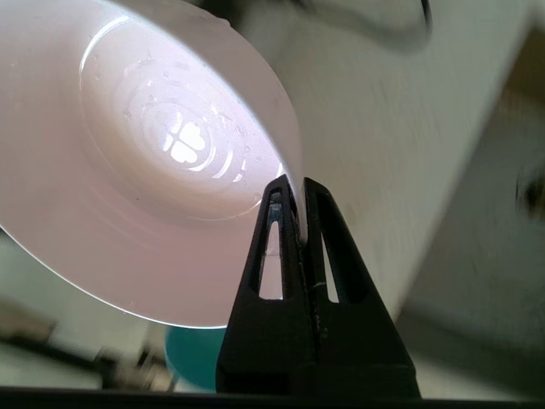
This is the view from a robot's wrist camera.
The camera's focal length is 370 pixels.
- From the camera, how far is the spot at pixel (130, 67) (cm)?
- Roughly 14.2 cm.
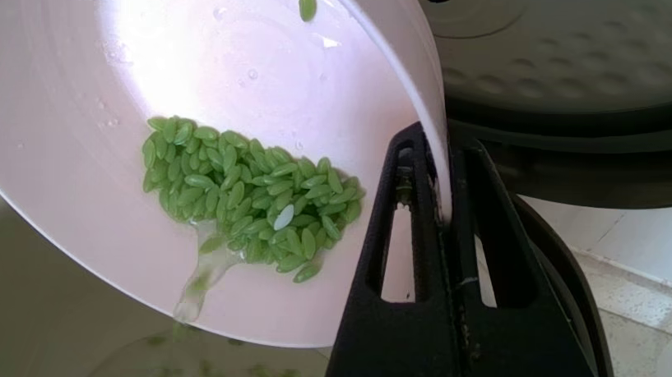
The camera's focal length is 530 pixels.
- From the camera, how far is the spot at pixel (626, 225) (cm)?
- Roughly 42.4 cm.
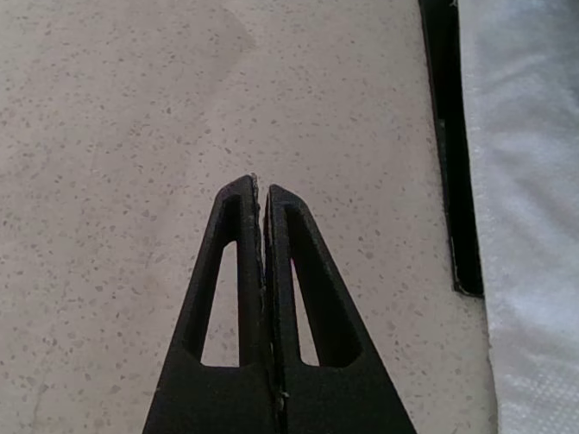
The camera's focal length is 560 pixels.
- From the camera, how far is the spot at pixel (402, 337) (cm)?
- Roughly 28.7 cm.
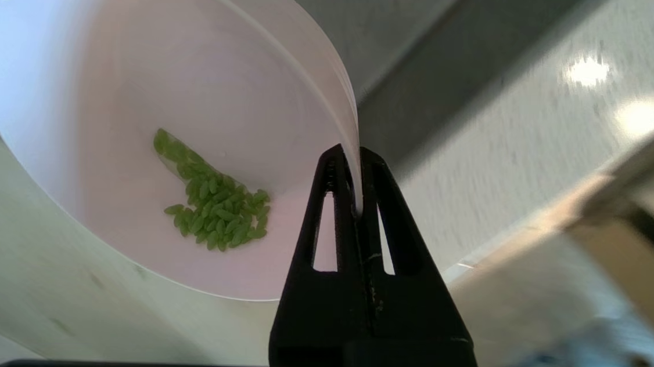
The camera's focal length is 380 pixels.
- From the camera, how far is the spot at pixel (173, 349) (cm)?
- Roughly 42.0 cm.
